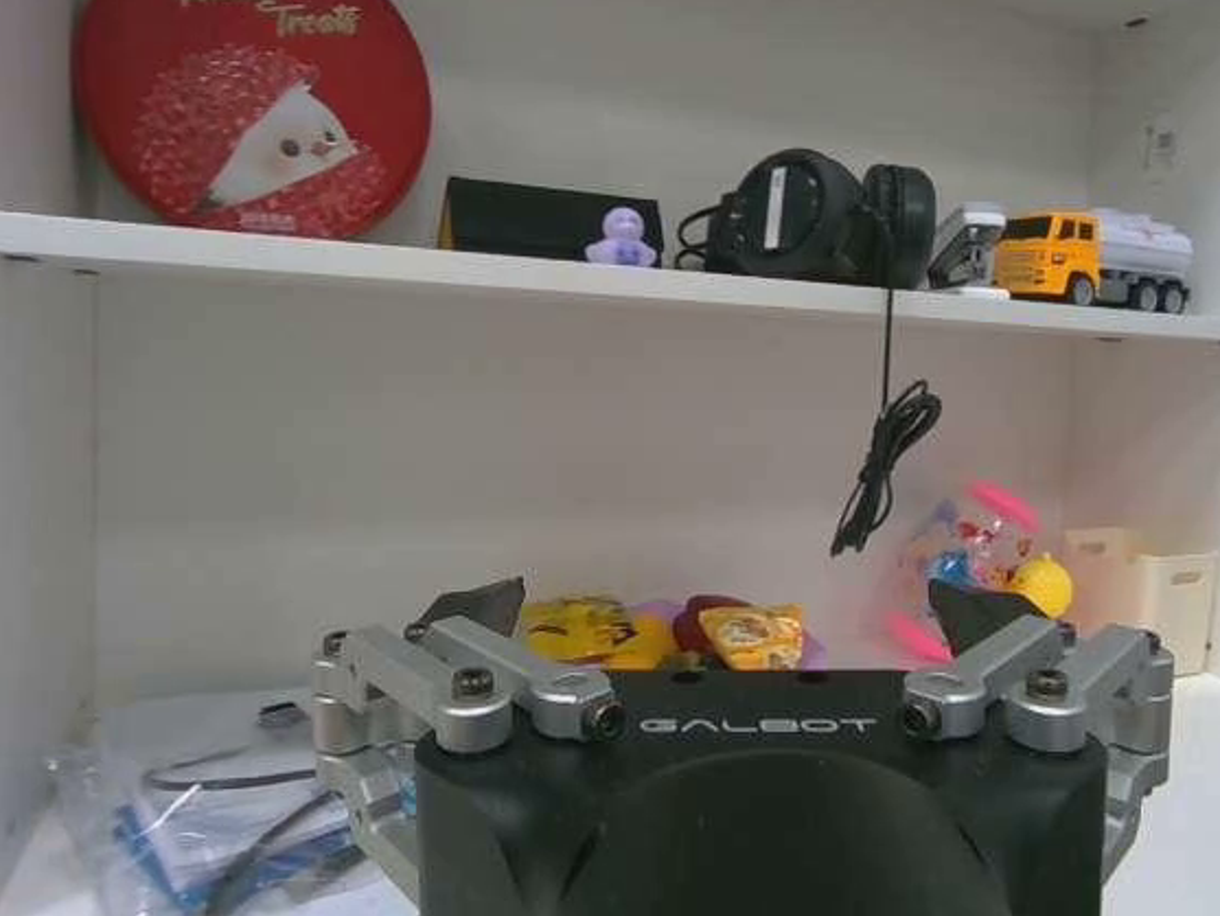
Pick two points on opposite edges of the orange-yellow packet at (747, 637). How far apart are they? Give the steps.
True span ≈ 7.0 cm
Edge pixels: (710, 637), (802, 637)
Span in pixels = 802 - 710 = 92 px
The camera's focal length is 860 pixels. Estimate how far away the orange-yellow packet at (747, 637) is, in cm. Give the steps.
Depth = focal length · true span / span in pixels = 860 · 7.0 / 92 = 65.4 cm
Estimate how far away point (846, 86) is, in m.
0.833
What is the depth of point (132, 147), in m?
0.539
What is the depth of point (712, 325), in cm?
79.5
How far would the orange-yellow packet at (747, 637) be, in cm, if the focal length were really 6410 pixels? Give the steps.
Depth = focal length · true span / span in pixels = 6410 · 7.0 / 92 = 487.7 cm
